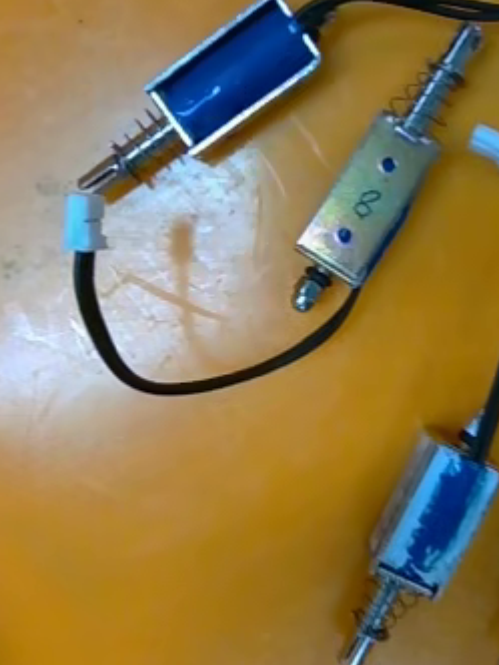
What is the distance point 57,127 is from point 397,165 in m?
0.069

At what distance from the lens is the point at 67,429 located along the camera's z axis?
0.170 m

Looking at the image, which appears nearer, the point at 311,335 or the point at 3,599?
the point at 311,335

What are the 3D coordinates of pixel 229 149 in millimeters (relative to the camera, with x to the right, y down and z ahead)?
(-4, -36, 159)

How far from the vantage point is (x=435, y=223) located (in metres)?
0.156

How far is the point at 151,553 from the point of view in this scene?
6.74 inches

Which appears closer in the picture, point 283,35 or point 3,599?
point 283,35

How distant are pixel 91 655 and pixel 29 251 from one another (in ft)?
0.292

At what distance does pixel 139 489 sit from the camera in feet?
0.557

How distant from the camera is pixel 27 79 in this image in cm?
16.1

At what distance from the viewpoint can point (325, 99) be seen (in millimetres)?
156

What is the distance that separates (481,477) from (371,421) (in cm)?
2.6

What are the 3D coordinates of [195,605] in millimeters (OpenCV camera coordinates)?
(-12, 60, 172)

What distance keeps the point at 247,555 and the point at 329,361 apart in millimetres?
46

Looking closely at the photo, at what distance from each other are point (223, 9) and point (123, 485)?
0.099 meters

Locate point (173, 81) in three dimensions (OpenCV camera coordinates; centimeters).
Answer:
(-1.4, -4.6, 14.8)

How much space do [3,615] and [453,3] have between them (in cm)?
15.8

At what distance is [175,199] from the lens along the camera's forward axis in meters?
0.162

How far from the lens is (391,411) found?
0.162 m

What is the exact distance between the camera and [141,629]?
6.83 inches
